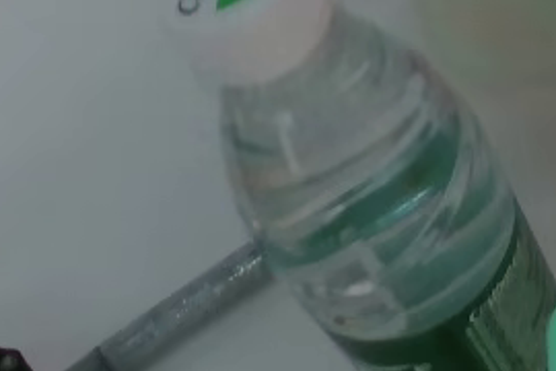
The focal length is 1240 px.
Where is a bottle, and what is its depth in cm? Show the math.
Location: (381, 219)
Endpoints: (264, 255), (450, 89)
Apparent size = sqrt((450 - 264)^2 + (255 - 89)^2) = 249 px
Real size: about 5.6 cm
Depth = focal length * real size / apparent size = 1240 * 5.6 / 249 = 27.9 cm
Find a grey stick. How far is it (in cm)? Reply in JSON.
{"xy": [165, 326], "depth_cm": 42.0}
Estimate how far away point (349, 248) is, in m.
0.273
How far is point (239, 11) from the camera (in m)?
0.229
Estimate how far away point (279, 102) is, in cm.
24.7
